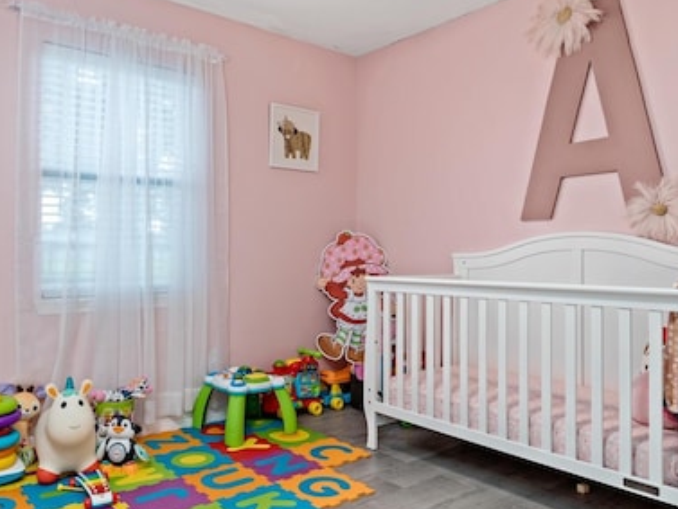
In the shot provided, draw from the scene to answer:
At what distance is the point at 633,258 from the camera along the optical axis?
255 centimetres

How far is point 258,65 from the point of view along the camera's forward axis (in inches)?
130

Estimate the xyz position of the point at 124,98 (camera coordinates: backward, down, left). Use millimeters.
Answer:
(-2642, -775, 1066)

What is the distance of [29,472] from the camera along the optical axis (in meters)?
2.15

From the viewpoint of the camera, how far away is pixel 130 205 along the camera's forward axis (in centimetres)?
264

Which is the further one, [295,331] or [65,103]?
[295,331]

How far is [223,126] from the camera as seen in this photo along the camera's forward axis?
3.06m

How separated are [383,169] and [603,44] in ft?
4.57

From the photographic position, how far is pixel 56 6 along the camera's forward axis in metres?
2.48

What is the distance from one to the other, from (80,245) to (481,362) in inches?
73.7

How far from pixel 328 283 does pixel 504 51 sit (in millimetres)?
1648

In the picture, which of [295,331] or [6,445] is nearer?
[6,445]

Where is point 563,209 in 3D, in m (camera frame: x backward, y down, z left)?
(-2.86, -0.21, -1.07)

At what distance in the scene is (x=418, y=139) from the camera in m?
3.50

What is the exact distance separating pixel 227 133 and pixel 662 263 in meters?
2.19

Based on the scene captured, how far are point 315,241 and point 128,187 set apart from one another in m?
1.35

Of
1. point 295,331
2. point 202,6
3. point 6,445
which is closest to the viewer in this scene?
point 6,445

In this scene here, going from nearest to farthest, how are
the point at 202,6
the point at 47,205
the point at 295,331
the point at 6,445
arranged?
the point at 6,445 → the point at 47,205 → the point at 202,6 → the point at 295,331

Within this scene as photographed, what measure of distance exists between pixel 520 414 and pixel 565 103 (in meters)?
1.54

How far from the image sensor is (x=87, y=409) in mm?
2165

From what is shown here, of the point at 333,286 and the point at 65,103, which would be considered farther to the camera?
the point at 333,286

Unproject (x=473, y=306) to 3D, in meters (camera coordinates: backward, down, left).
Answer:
(-2.90, 0.27, -0.66)

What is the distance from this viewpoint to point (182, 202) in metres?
2.85
